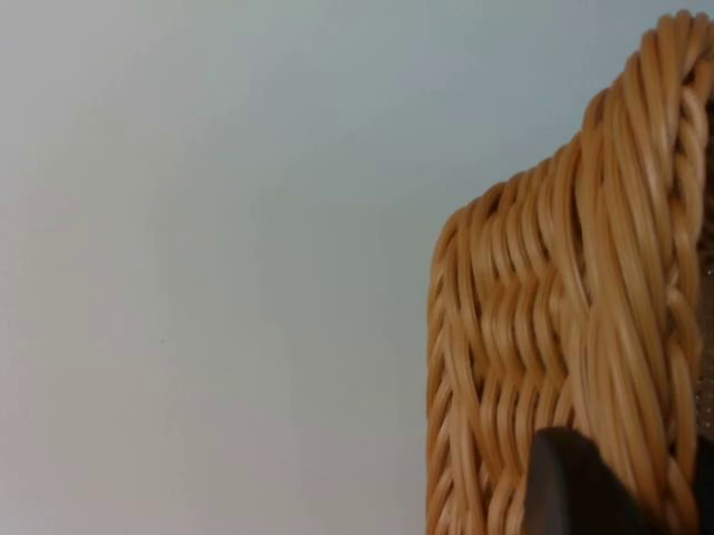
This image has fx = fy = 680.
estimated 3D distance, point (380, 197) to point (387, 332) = 7.1 centimeters
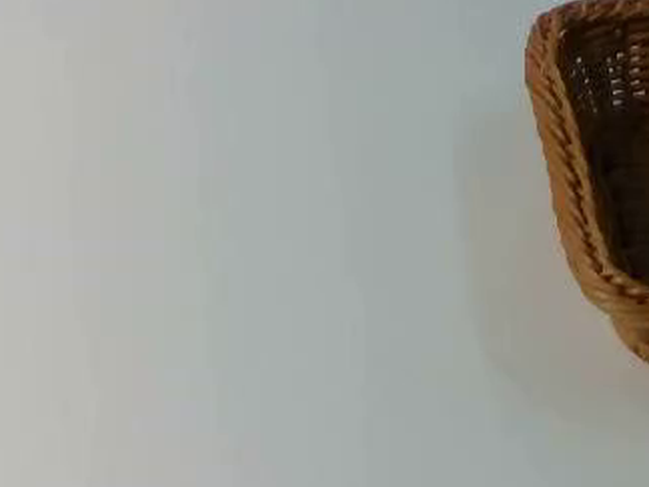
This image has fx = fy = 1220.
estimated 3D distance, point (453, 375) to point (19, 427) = 17.4 centimeters
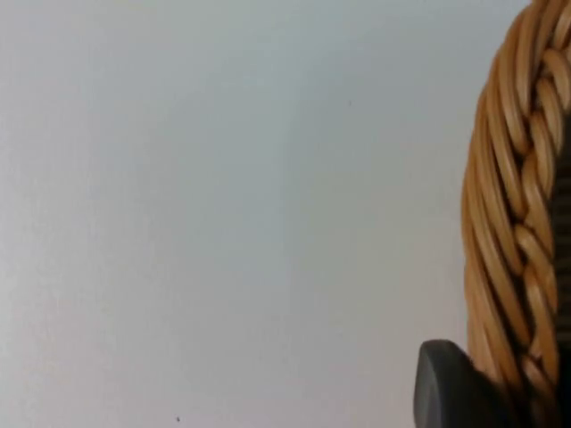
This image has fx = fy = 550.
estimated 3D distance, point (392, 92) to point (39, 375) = 13.8 centimeters
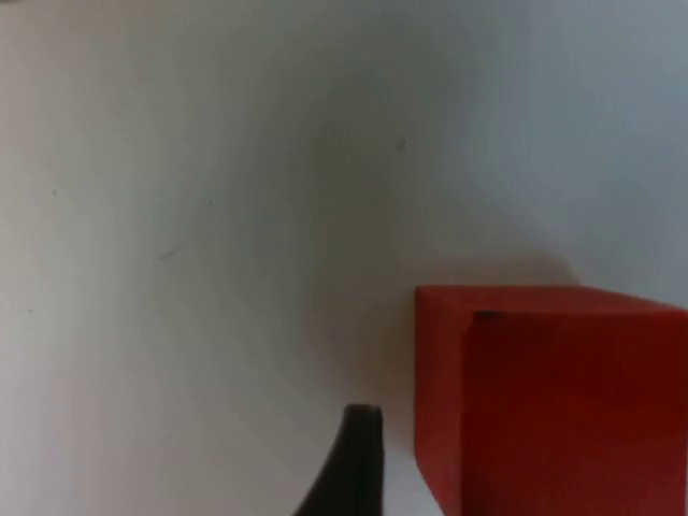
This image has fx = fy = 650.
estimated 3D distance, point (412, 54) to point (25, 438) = 14.7 centimeters
